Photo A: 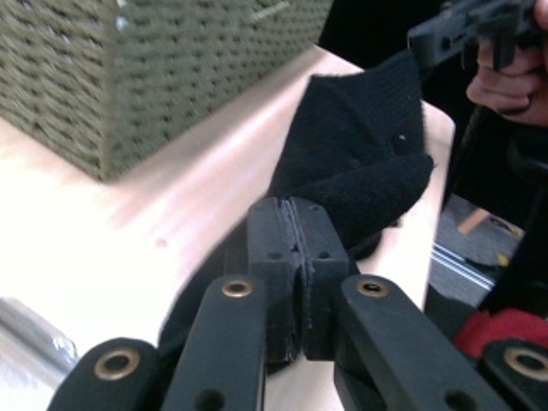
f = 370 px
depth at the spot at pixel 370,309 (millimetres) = 67
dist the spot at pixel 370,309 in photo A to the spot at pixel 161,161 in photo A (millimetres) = 209
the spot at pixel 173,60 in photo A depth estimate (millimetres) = 217
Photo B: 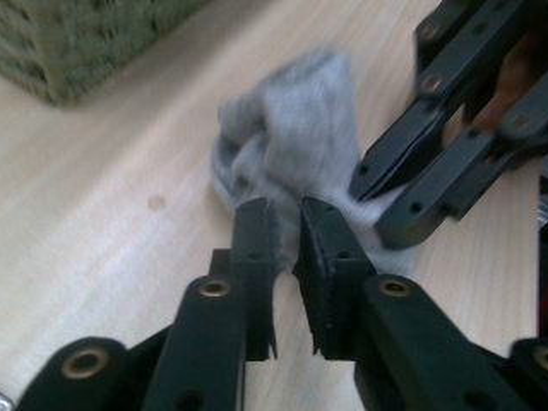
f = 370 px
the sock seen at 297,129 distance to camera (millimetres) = 93
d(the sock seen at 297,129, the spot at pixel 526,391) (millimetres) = 67
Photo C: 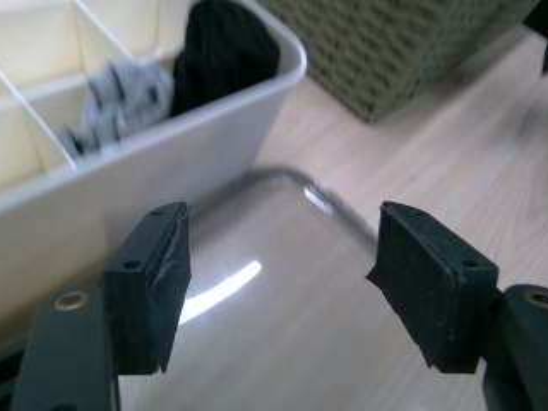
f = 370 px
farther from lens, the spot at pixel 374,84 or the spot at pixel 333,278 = spot at pixel 374,84
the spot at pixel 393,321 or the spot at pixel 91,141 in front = spot at pixel 91,141
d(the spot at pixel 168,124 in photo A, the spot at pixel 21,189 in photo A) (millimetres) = 98
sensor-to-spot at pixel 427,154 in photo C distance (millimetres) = 293
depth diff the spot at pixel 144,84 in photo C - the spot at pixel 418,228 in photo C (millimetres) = 76
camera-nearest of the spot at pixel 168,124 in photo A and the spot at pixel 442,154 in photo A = spot at pixel 168,124 in photo A
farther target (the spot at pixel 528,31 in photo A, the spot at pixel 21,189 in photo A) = spot at pixel 528,31 in photo A
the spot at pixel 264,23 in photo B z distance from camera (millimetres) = 202
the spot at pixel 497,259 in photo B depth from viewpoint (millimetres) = 166
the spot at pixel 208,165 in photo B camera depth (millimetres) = 143
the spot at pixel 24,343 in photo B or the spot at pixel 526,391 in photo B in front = spot at pixel 526,391 in photo B
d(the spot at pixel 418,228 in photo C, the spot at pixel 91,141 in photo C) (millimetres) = 129
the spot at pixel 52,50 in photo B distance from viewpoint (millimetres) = 115
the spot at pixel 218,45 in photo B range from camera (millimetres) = 181
